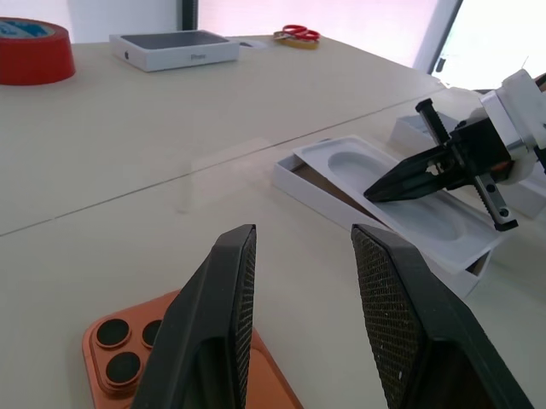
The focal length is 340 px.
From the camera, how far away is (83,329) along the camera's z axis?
169 millimetres

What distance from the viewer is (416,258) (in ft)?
0.24

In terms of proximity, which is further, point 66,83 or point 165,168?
point 66,83

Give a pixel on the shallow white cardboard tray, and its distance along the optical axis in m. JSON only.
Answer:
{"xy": [311, 179], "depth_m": 0.305}

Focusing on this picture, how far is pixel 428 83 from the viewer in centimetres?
68.9

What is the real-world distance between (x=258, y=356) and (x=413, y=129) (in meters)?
0.34

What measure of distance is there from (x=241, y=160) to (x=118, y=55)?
0.34 m

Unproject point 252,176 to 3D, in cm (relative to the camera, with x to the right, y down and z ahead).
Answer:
(-2.0, -2.7, 30.9)

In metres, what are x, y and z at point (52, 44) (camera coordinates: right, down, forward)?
(-0.266, -0.195, 0.395)

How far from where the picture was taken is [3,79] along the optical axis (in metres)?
0.39

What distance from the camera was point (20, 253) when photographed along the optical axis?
0.20 metres

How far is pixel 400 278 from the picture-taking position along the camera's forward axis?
0.227ft

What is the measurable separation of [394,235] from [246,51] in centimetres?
65.0

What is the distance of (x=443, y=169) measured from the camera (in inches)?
10.69

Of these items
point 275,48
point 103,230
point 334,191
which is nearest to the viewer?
point 103,230

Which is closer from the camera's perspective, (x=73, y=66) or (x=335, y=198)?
(x=335, y=198)

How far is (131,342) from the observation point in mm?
154

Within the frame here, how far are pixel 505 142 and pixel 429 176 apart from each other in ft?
0.18
